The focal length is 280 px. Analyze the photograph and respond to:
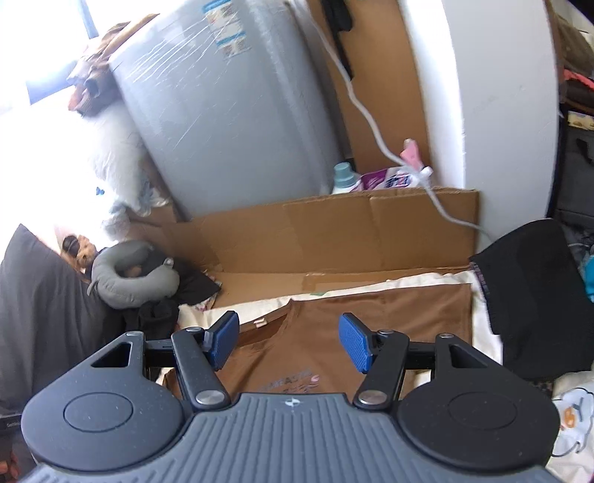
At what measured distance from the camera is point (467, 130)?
38.3 cm

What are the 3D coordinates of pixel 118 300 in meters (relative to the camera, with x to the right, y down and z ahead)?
(-0.481, 0.128, 0.640)

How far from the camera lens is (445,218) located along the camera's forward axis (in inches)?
19.74

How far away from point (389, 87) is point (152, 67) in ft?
1.992

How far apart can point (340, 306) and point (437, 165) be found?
0.460m

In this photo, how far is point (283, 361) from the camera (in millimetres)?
546

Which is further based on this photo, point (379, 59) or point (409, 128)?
point (409, 128)

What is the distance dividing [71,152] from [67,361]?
61.3 cm

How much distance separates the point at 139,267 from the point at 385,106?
889 mm

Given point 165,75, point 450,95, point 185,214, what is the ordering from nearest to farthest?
point 450,95, point 165,75, point 185,214

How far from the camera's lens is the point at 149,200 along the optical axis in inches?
28.16

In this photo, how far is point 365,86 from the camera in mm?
616

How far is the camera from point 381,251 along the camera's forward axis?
0.626 meters

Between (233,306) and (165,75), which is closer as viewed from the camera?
(165,75)

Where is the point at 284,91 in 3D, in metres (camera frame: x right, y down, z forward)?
(-0.021, -0.341, 0.510)

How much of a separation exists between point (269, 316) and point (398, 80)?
69.3 centimetres

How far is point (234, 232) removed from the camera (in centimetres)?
75.1

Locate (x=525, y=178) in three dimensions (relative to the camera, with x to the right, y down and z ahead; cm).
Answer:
(47.0, -15.4, 39.8)

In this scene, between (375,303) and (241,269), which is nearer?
(375,303)

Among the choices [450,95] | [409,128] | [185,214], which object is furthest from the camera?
[185,214]

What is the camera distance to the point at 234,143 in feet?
1.959

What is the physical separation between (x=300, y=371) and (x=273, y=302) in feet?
0.694

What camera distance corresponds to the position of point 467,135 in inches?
15.29
